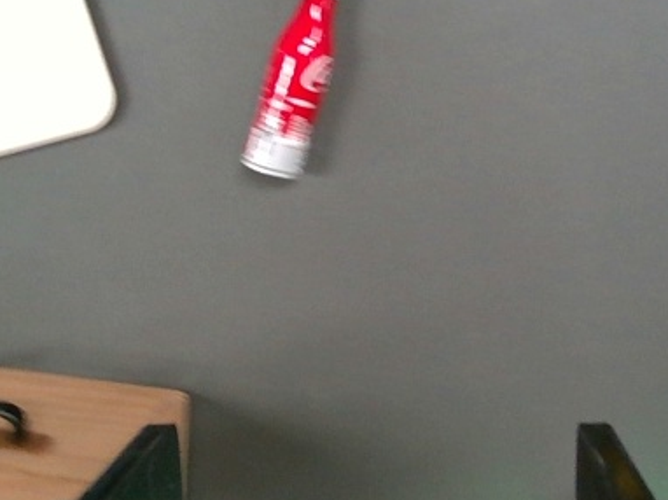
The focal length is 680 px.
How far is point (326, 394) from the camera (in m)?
0.68
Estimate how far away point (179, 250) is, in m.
0.66
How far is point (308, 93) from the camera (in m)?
0.60
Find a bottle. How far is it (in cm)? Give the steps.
Pixel: (298, 72)
Endpoints: (270, 63), (329, 80)
Span in pixels = sqrt((329 - 270)**2 + (80 - 63)**2) = 61 px
Real span ~ 5.3 cm
Distance = focal length * real span / span in pixels = 680 * 5.3 / 61 = 59.1 cm
